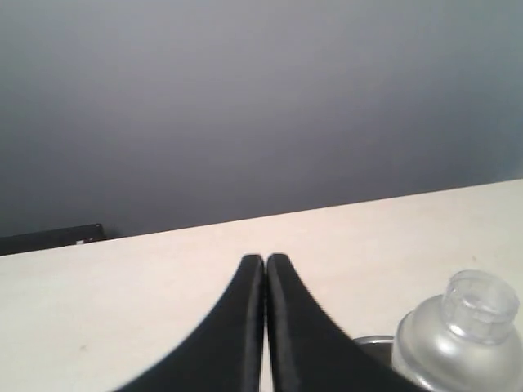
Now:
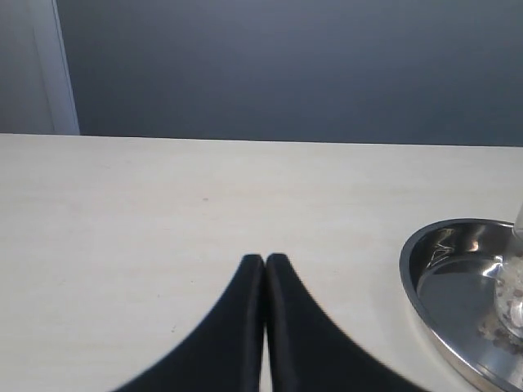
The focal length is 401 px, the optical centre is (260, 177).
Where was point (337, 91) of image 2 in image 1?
[247, 142]
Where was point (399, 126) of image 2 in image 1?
[313, 165]
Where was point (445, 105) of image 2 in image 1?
[355, 140]
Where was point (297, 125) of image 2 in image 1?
[211, 179]
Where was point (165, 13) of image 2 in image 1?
[42, 89]
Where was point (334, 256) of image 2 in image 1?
out of view
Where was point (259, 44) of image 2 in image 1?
[155, 107]
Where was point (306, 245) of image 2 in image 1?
out of view
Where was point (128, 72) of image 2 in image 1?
[11, 153]
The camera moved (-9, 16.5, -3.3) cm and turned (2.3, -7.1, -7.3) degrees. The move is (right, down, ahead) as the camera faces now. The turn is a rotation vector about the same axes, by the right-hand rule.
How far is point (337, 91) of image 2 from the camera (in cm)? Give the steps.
In image 1: (247, 142)
Lens distortion: small
Corrected for the turn = (247, 142) rotated by (-2.3, 7.1, 7.3) degrees = (300, 160)
Shift in y = 160 - 91 = 69 px
Pixels from centre = 160 - 177 = -17 px
Depth = (focal length × move down - pixels from centre × move ahead) / shift = (401 × 16.5 - (-17) × (-3.3)) / 69 = (6616.5 - 56.1) / 69 = 6560.4 / 69 = 95.1 cm
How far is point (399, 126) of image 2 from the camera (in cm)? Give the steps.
In image 1: (313, 165)
Lens distortion: small
Corrected for the turn = (313, 165) rotated by (-2.3, 7.1, 7.3) degrees = (365, 191)
Shift in y = 191 - 126 = 65 px
Pixels from centre = 191 - 177 = 14 px
Depth = (focal length × move down - pixels from centre × move ahead) / shift = (401 × 16.5 - 14 × (-3.3)) / 65 = (6616.5 - (-46.2)) / 65 = 6662.7 / 65 = 102.5 cm
